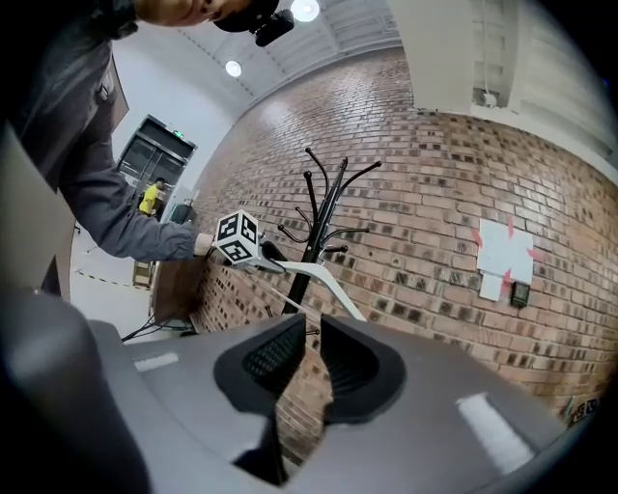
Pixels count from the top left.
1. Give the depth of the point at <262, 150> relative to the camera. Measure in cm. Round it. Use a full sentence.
The depth of the point at <262, 150> is 152 centimetres.
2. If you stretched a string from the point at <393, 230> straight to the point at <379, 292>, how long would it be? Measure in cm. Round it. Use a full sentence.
The point at <393, 230> and the point at <379, 292> are 27 centimetres apart.
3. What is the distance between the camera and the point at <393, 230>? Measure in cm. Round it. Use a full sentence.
From the lens, the point at <393, 230> is about 57 centimetres away.
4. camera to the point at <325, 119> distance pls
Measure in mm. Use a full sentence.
In camera coordinates, the point at <325, 119> has a depth of 1084 millimetres.
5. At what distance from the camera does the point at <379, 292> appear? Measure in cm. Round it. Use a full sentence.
Seen from the camera, the point at <379, 292> lies at a depth of 54 centimetres.
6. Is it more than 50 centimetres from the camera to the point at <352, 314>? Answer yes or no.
No.
